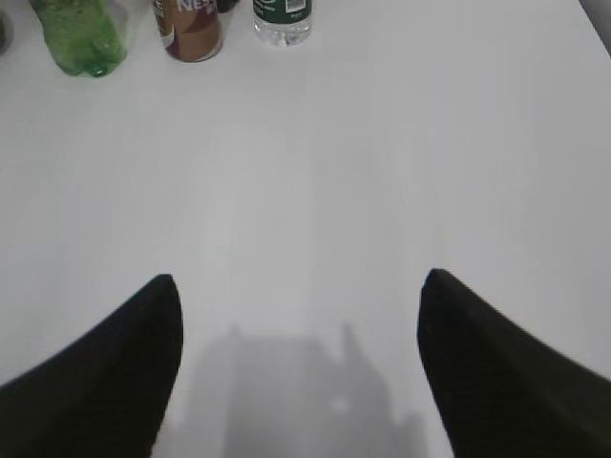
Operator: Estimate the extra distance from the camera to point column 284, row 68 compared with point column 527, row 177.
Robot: 2.8 in
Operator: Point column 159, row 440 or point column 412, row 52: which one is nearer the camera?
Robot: point column 159, row 440
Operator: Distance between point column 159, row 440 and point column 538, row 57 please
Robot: 17.4 in
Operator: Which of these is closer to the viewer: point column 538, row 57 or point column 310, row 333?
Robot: point column 310, row 333
